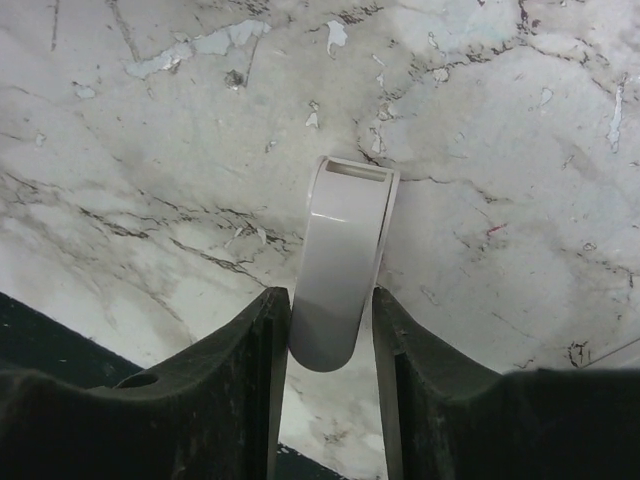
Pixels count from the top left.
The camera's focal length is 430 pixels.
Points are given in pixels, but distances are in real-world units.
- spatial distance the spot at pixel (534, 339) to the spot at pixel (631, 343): 3 cm
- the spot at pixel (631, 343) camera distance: 16 cm
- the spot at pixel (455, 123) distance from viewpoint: 14 cm
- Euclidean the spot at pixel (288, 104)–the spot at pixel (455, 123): 6 cm
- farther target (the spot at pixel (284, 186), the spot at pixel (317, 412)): the spot at pixel (317, 412)
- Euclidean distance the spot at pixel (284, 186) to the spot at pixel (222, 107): 3 cm
